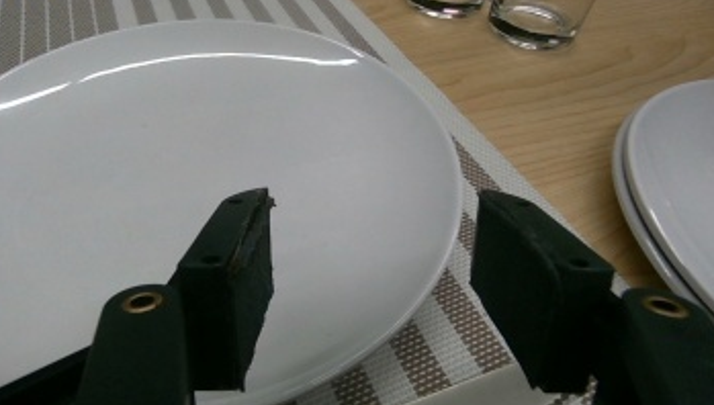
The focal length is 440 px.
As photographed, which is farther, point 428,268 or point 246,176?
point 246,176

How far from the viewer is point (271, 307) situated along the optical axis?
0.462 ft

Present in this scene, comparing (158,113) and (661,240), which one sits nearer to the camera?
(661,240)

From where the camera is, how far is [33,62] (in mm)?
188

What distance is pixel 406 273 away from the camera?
145 mm

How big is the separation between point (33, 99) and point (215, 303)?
175mm

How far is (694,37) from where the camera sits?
32.0 centimetres

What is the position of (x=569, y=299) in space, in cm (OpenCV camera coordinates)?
(3.3, 1.5, 7.0)

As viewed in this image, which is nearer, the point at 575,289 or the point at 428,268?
the point at 575,289

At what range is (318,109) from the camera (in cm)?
21.0

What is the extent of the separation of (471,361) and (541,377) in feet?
0.236

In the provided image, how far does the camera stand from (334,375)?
11.6 cm

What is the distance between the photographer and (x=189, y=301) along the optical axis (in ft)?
0.224

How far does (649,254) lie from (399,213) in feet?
0.286

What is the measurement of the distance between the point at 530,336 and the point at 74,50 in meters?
0.224

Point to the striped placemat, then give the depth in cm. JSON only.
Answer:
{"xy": [408, 361], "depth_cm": 14.0}

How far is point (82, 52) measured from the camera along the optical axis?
20.1 centimetres

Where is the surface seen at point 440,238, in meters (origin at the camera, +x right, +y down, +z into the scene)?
(0.028, 0.012, 0.152)
